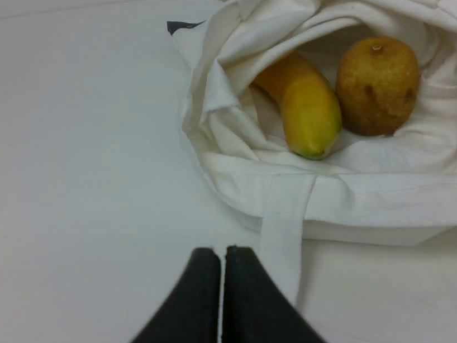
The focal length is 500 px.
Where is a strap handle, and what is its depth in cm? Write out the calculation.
Location: (284, 225)
Opposite edges: (259, 233), (301, 239)
Size in the image = √((301 - 259)² + (239 - 233)²) = 42 px
Real size ≈ 2.3 cm
Depth = focal length · real size / size in the image = 500 · 2.3 / 42 = 27.4 cm
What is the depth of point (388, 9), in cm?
30.8
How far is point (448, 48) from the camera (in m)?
0.331
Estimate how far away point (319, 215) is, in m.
0.266
